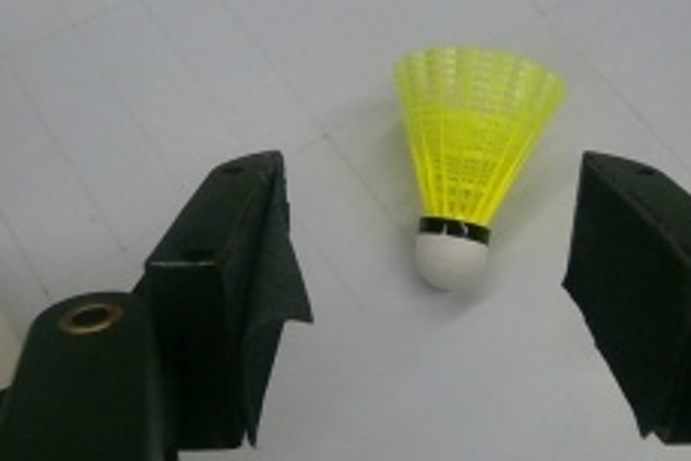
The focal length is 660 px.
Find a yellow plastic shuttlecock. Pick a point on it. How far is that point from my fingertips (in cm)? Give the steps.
Where the fingertips would meet: pixel (427, 219), depth ≈ 10.8 cm
Yellow plastic shuttlecock: pixel (481, 94), depth ≈ 22.1 cm
Ahead = object depth - fingertip depth = 22.1 - 10.8 = 11.3 cm
Right of the fingertips ≈ 2.3 cm
Down from the fingertips ≈ -4.7 cm
Distance = √(ahead² + right² + down²) = √(11.3² + 2.3² + (-4.7)²) = 12.5 cm
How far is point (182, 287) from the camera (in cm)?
7.9
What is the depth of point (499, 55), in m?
0.217
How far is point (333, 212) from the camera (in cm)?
25.7
